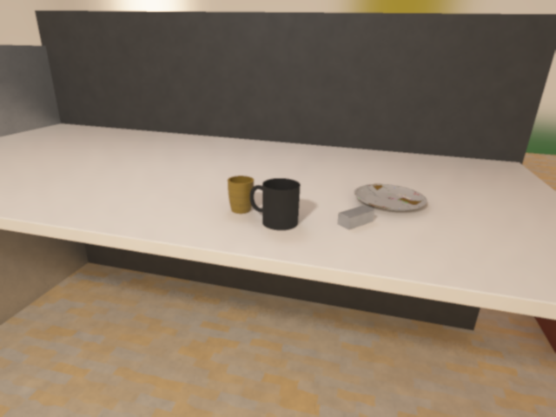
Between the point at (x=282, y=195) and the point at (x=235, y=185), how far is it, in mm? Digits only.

126

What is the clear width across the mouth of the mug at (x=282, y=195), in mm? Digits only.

77

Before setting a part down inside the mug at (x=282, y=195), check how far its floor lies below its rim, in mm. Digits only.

87

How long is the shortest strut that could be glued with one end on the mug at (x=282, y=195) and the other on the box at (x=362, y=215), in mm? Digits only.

85

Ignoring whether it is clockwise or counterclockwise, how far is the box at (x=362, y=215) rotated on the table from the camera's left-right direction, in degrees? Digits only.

36

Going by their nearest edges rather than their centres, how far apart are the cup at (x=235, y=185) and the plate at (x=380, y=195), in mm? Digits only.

258

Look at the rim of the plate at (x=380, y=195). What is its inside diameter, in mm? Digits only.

169

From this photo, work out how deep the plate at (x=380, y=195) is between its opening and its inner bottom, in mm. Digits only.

14

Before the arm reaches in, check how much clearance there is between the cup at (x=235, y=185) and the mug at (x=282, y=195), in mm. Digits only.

13

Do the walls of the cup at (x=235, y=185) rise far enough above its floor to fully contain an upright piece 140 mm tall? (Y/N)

N.

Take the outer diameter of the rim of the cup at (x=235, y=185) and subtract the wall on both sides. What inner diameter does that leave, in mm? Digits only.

51

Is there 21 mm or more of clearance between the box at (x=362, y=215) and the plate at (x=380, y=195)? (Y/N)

Y.

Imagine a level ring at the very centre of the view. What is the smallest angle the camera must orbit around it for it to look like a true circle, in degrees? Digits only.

67

